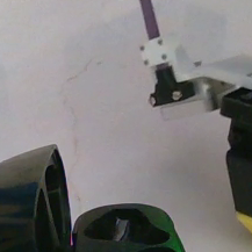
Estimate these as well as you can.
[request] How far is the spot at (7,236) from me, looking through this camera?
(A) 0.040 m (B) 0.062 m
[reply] (B) 0.062 m
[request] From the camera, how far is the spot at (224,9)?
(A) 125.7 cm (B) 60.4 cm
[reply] (B) 60.4 cm
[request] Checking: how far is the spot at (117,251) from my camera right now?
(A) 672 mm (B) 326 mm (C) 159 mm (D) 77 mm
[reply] (D) 77 mm
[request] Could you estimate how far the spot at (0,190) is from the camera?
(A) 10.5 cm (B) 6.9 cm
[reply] (B) 6.9 cm
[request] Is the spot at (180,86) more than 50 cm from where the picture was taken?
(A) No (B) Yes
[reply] (A) No
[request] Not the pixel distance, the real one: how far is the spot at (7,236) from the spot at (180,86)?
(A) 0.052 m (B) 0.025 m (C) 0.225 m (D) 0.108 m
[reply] (C) 0.225 m
